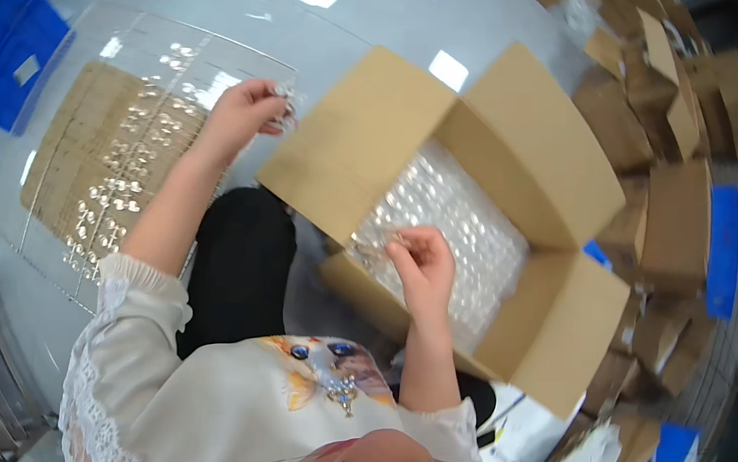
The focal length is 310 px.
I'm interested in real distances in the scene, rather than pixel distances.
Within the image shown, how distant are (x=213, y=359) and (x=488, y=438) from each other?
2.557ft

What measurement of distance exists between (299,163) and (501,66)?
0.366 m

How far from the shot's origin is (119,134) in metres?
0.391

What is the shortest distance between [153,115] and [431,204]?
1.813ft

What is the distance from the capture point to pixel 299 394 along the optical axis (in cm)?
26.6

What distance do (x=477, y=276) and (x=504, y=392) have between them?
0.328 metres

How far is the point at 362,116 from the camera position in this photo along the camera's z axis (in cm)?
44.3

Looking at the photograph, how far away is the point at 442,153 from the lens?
0.639 m

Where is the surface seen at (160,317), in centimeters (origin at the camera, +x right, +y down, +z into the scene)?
(-21.3, 8.8, 25.9)

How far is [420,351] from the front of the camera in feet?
1.144

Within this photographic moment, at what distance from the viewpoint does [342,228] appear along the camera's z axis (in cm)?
42.4

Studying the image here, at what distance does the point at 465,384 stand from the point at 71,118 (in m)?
0.972

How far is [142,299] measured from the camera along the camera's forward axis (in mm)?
252

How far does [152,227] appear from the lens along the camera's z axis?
275 millimetres

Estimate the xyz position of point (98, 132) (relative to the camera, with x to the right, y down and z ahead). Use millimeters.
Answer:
(-472, -187, 376)

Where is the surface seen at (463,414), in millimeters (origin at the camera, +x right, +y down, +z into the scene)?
(144, 259, 376)

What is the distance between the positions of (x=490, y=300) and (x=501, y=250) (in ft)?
0.381

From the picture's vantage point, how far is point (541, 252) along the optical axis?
664 mm
